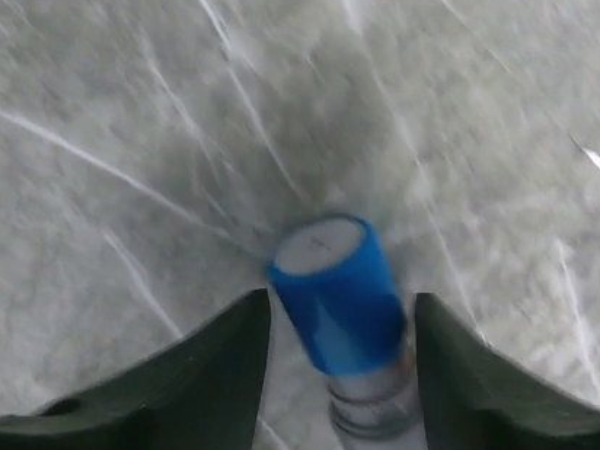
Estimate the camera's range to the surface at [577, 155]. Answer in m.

Roughly 0.137 m from the viewpoint.

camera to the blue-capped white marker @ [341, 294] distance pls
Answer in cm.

13.0 cm, roughly.

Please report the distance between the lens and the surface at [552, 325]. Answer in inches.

It's 6.5 in away.

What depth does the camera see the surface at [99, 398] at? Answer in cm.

About 8.3 cm.

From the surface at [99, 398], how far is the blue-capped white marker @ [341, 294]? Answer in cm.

About 6.0 cm.

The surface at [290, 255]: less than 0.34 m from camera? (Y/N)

Y

